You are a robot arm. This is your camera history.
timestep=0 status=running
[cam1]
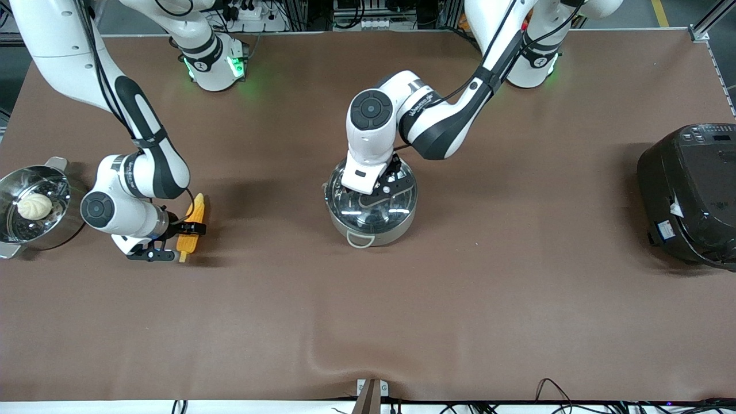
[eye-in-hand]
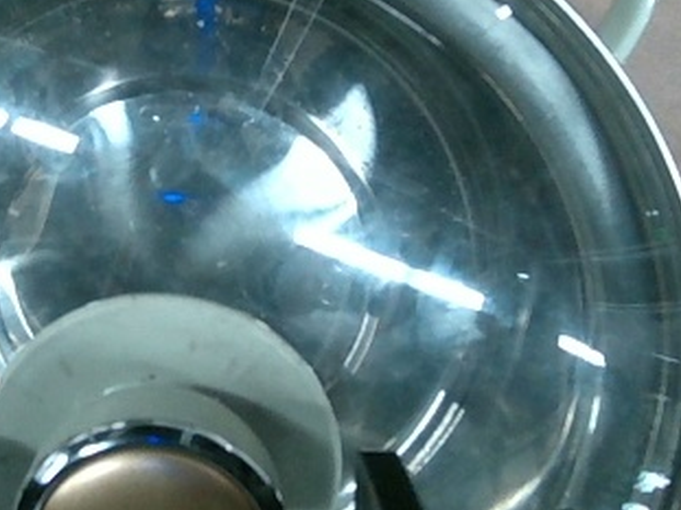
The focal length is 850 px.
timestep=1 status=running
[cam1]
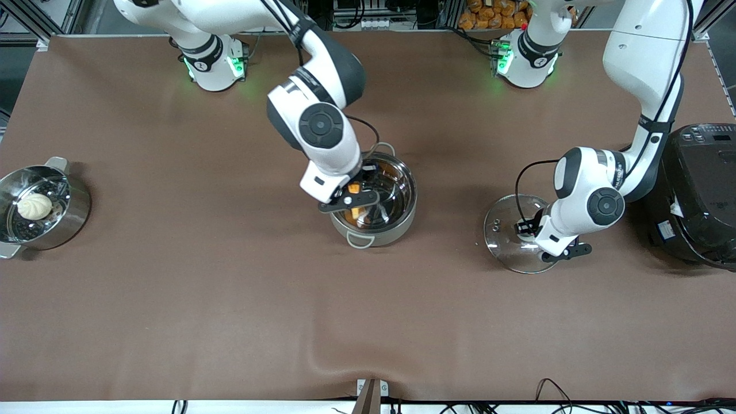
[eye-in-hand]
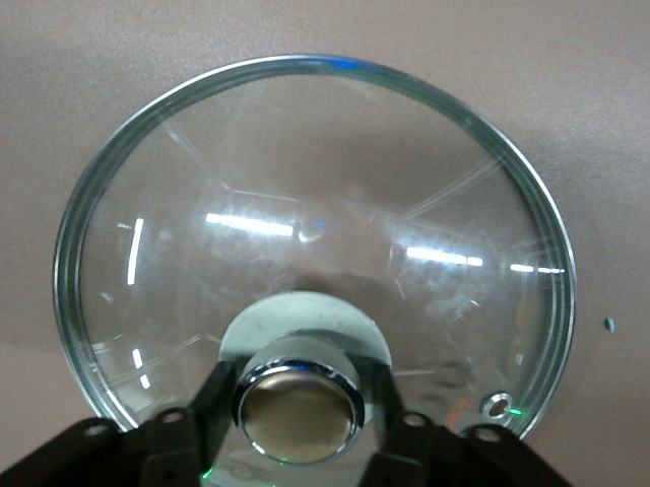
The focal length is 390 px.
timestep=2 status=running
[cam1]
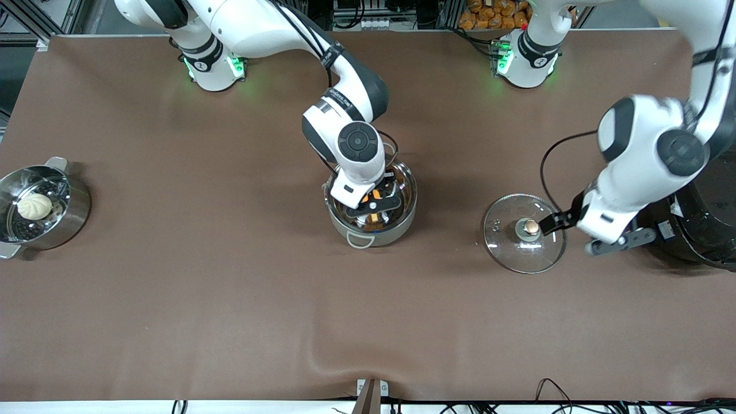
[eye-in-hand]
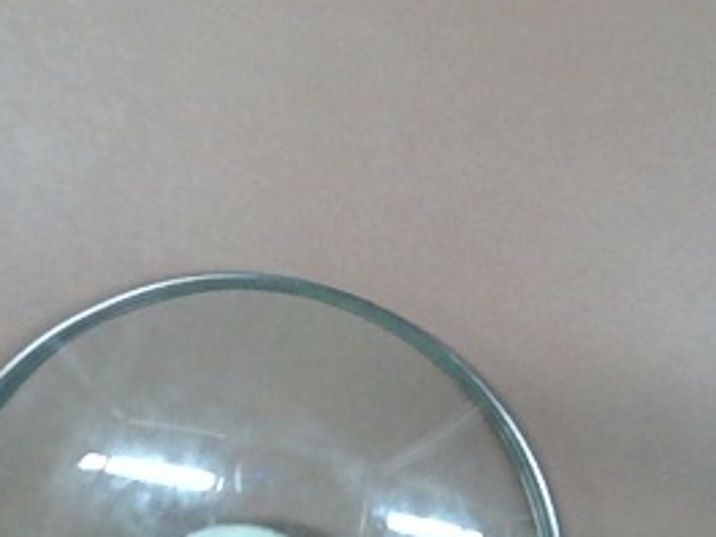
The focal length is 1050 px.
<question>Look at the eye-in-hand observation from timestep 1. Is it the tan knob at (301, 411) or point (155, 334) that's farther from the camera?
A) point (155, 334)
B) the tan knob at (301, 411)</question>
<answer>A</answer>
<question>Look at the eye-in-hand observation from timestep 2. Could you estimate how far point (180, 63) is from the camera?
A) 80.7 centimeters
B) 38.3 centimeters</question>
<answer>B</answer>
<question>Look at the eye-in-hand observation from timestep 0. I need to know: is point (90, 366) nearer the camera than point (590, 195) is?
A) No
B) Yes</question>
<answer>B</answer>
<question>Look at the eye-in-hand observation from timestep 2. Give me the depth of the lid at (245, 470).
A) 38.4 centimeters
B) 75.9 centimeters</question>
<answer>A</answer>
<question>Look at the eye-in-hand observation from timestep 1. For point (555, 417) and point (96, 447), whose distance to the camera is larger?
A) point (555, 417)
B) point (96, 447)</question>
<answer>A</answer>
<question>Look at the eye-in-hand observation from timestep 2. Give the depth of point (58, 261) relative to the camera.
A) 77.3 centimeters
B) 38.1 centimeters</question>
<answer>B</answer>
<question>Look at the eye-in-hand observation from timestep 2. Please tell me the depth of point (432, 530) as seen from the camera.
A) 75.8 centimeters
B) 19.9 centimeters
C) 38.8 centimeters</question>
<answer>C</answer>
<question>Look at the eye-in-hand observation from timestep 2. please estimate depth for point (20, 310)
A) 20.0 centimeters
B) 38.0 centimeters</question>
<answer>B</answer>
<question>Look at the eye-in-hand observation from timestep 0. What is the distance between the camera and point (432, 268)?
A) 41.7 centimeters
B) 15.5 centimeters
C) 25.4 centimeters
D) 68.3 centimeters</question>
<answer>C</answer>
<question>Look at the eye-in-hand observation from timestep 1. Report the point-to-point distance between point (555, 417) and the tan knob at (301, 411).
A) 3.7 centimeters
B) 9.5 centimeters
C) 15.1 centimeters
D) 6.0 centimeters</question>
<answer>C</answer>
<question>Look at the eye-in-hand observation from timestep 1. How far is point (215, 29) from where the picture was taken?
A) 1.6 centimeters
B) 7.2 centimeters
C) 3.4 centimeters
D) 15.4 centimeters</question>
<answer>D</answer>
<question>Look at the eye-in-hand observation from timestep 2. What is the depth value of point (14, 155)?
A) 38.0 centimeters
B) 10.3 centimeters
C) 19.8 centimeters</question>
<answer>A</answer>
